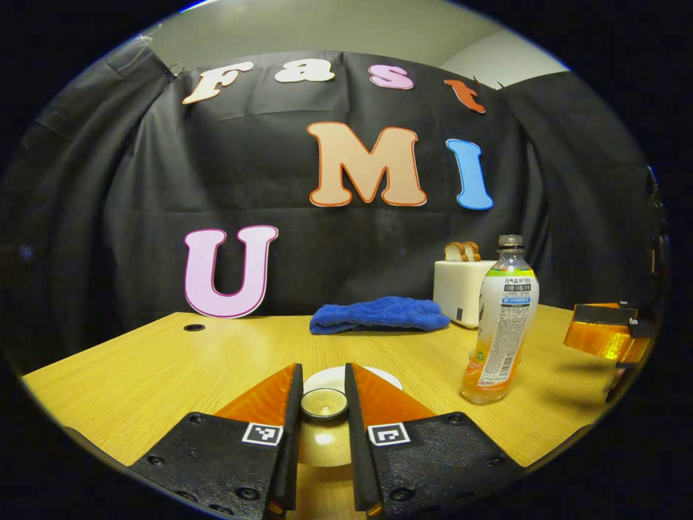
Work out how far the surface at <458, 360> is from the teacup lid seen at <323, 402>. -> 0.300m.
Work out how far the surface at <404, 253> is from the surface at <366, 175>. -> 0.293m.
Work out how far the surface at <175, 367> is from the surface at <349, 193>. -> 0.646m.
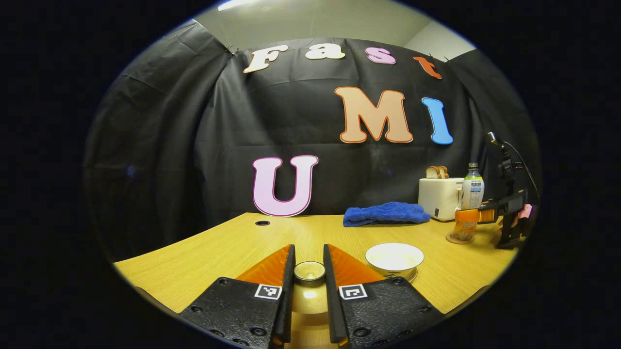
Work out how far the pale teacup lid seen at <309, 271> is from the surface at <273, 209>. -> 0.566m.
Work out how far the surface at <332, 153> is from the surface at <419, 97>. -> 0.630m.
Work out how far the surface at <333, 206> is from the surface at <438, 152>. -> 0.620m.
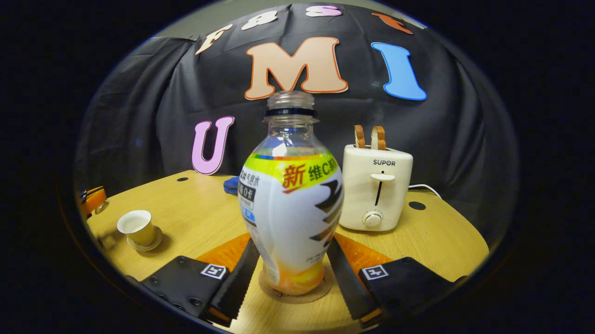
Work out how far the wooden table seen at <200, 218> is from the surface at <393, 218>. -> 0.385m.
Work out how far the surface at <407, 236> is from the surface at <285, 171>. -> 0.273m.
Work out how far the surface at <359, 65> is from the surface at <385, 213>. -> 0.486m.
